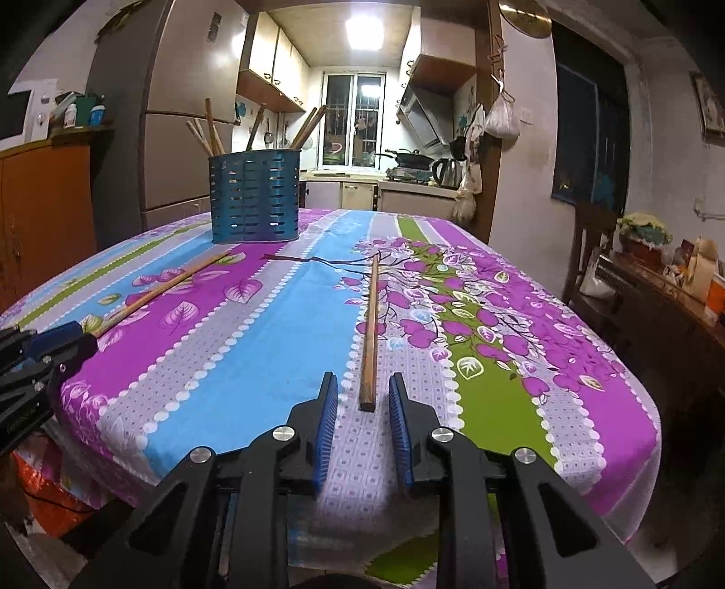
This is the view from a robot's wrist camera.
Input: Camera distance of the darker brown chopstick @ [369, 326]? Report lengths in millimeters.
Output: 182 mm
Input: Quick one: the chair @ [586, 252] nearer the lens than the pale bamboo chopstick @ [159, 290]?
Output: No
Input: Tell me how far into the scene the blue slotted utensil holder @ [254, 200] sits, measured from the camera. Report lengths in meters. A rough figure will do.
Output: 0.36 m
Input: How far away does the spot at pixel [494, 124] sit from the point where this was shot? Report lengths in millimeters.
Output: 1001 mm
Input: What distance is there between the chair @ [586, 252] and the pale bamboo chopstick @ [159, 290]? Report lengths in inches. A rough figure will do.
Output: 73 in
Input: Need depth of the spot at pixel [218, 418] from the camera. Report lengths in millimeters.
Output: 109 mm
